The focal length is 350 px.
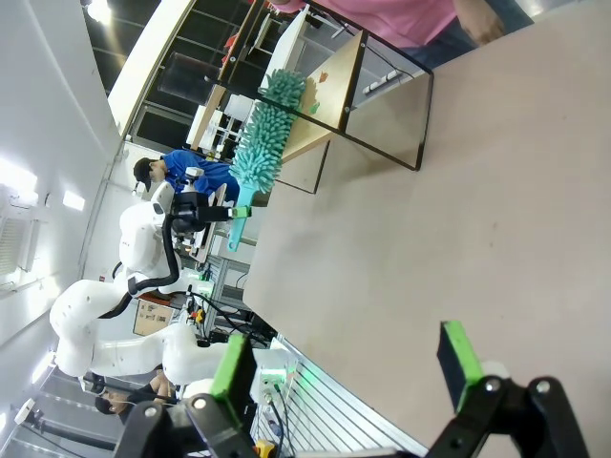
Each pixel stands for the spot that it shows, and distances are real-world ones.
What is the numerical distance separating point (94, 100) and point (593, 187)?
4.093m

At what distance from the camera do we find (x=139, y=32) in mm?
4030

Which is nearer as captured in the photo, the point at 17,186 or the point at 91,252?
the point at 17,186

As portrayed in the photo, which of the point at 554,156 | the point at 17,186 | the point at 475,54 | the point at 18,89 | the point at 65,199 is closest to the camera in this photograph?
the point at 554,156

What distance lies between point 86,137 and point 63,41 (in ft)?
5.497

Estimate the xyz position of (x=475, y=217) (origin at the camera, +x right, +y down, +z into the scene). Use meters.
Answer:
(0.226, -0.026, 0.403)

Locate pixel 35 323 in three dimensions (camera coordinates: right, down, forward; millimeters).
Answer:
(-3362, 1103, 3445)

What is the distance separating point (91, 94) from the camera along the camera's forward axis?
2.967 meters

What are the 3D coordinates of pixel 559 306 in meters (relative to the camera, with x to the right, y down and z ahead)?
(0.253, 0.067, 0.265)

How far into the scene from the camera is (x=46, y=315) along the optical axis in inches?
147.57

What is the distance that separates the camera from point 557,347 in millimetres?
253

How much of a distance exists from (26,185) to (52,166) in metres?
0.497

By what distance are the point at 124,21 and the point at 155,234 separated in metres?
5.027

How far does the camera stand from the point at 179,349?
88.3cm

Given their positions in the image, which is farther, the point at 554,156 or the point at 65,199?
the point at 65,199

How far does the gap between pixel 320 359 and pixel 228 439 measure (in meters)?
0.598

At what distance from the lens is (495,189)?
382 mm

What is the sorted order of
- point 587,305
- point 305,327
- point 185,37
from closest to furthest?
point 587,305 < point 305,327 < point 185,37

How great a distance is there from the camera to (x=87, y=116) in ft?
10.277

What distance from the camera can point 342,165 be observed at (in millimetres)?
785

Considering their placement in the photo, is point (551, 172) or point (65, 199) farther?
point (65, 199)

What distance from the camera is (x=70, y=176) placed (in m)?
3.366

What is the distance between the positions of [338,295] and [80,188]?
4367 millimetres
